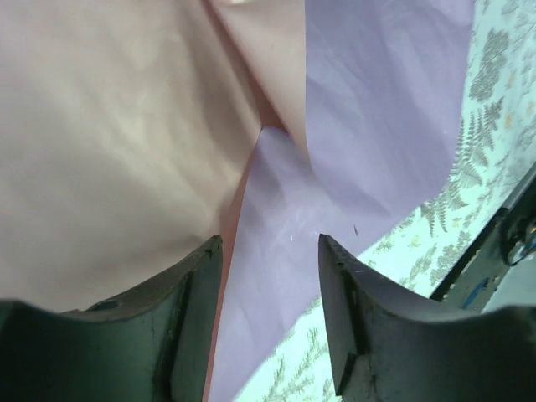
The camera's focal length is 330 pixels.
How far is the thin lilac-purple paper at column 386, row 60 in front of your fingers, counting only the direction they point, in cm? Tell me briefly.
Around 11.4 centimeters forward.
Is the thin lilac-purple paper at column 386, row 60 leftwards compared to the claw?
No.
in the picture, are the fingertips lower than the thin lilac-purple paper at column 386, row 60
Yes.
